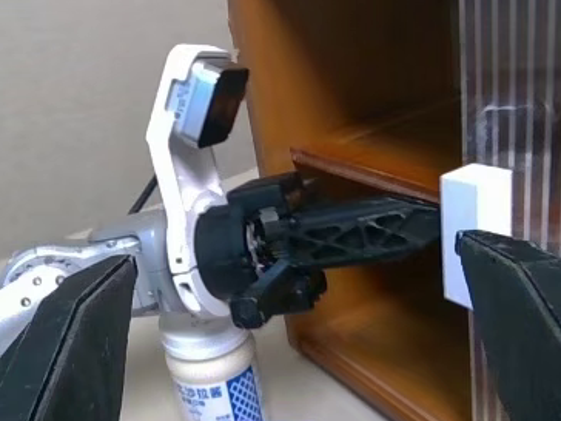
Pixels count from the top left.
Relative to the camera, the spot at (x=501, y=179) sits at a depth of 250 mm.
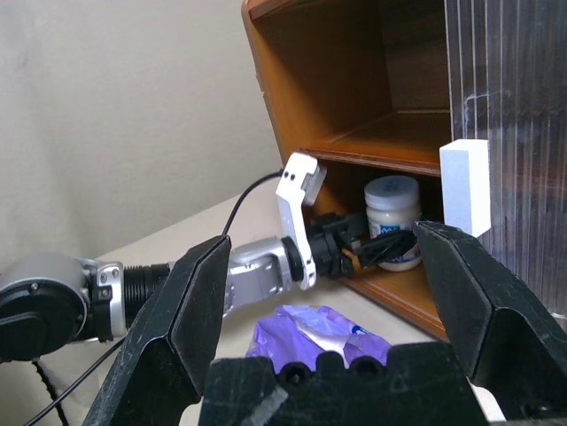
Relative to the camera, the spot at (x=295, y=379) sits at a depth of 61 mm.
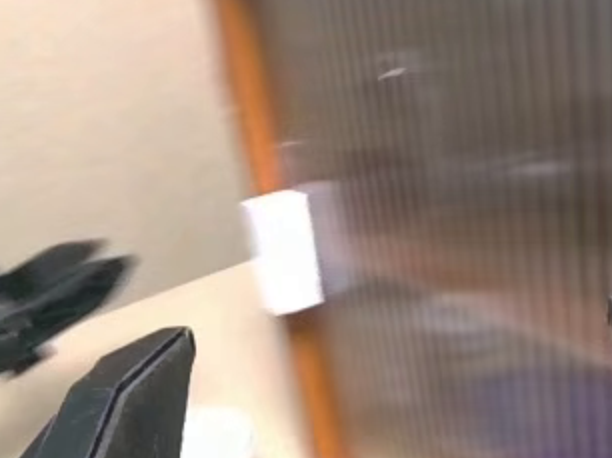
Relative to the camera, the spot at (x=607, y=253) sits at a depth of 235 mm.
